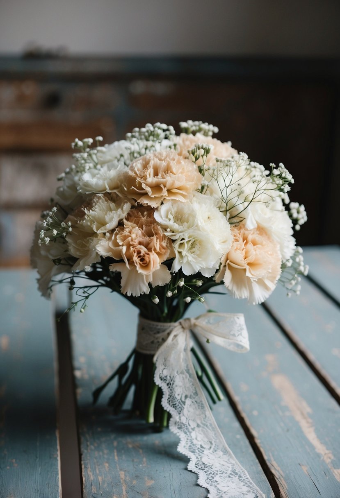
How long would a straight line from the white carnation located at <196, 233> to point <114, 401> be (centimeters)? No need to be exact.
Around 22 cm
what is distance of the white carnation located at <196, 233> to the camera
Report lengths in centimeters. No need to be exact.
Around 63 cm
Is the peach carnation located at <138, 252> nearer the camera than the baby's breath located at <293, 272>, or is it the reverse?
The peach carnation
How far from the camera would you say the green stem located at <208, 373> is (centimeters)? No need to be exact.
Around 74 cm
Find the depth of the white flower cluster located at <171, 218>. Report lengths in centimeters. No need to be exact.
Around 63 cm
